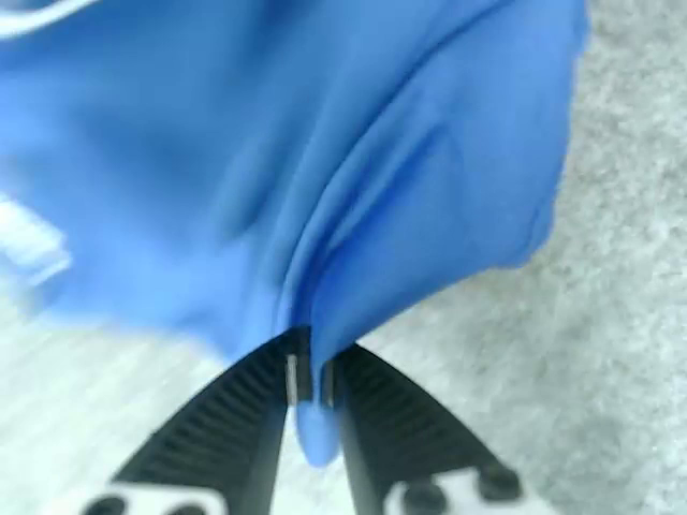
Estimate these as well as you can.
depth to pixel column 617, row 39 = 0.14 m
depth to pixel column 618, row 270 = 0.17 m
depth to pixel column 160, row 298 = 0.16 m
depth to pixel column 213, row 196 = 0.15 m
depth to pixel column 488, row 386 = 0.19 m
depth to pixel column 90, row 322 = 0.18 m
